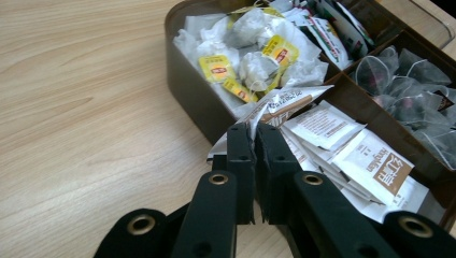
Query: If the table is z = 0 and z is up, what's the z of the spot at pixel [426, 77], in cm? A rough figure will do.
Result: Approx. 5 cm
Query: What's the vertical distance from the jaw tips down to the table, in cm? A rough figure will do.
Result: Approx. 9 cm
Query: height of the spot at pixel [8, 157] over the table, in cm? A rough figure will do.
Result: Approx. 0 cm
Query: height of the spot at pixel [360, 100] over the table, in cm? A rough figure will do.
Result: Approx. 4 cm
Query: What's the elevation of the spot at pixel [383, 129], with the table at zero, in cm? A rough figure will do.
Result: Approx. 4 cm
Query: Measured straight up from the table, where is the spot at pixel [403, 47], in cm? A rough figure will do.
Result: Approx. 5 cm
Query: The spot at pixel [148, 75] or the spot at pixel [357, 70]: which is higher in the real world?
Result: The spot at pixel [357, 70]
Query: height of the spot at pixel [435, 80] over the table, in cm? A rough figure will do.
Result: Approx. 5 cm
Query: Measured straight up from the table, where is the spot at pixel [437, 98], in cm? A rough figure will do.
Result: Approx. 6 cm
